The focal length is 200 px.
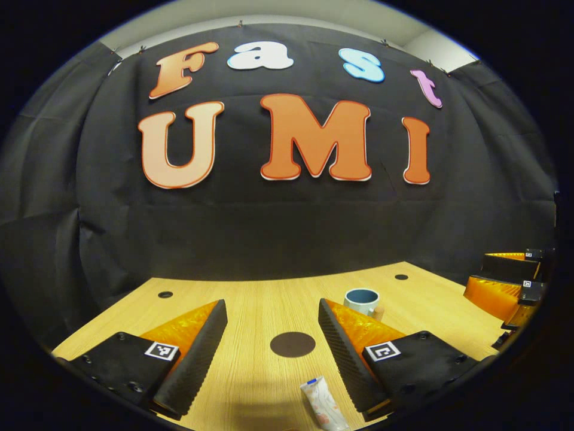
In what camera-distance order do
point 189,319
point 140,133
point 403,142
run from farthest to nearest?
point 403,142 > point 140,133 > point 189,319

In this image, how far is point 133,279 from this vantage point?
1.797 ft

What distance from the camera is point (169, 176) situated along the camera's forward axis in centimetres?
53.8

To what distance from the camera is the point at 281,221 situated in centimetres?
64.3

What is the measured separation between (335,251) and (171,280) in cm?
63.1

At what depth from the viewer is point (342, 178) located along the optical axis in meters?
0.624

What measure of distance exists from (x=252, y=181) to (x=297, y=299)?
0.433m

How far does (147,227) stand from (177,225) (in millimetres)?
127

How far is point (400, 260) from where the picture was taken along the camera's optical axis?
716 mm

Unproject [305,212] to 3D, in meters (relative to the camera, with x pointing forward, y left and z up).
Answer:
(0.650, -0.063, 0.011)

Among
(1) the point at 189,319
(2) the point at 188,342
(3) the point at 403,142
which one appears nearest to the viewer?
(2) the point at 188,342

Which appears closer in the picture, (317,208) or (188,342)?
(188,342)

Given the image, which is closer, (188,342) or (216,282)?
(188,342)

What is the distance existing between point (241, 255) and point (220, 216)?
16.9 centimetres

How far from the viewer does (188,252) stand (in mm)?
605

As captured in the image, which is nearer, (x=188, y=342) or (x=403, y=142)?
(x=188, y=342)

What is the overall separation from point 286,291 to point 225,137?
59.1 centimetres

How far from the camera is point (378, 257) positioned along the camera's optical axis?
701 mm

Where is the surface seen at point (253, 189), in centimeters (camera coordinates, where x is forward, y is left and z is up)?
(60.3, 10.8, 9.6)

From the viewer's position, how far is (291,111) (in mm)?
568

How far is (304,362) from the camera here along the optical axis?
24.6 cm

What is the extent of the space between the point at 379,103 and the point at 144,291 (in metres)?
1.207

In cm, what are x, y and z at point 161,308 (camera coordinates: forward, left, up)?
(38.8, 34.5, -29.4)
